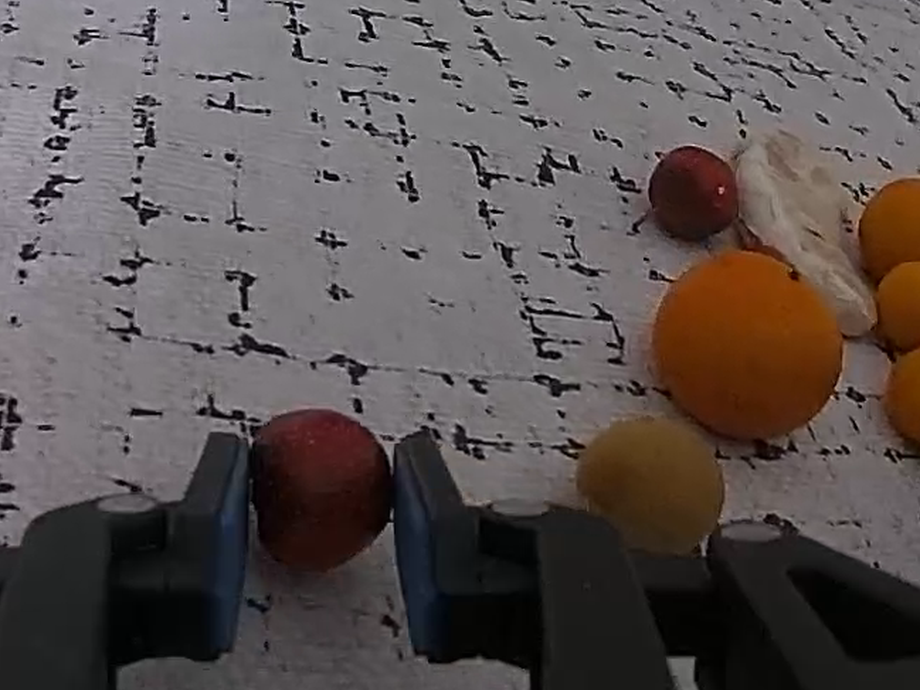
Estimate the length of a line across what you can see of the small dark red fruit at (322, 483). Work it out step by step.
Real span: about 2.4 cm
Edge pixels: (320, 408), (325, 572)
Apparent span = sqrt((325 - 320)^2 + (572 - 408)^2) = 164 px
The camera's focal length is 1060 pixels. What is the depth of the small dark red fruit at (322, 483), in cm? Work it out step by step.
Depth = focal length * real span / apparent span = 1060 * 2.4 / 164 = 15.5 cm
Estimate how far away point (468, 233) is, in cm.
26.0
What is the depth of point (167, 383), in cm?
19.5
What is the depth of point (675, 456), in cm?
18.0
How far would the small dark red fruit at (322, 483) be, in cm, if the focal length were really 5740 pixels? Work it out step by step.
Depth = focal length * real span / apparent span = 5740 * 2.4 / 164 = 84.0 cm
